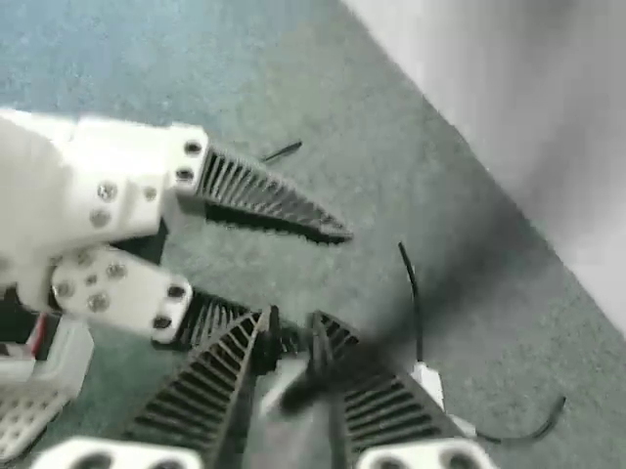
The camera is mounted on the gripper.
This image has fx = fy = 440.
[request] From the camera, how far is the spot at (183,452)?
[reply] 6.9 cm
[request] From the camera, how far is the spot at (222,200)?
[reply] 15.8 cm
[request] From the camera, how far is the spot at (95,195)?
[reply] 12.7 cm
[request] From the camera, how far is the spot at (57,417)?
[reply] 30.1 cm
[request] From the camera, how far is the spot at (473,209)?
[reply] 53.1 cm
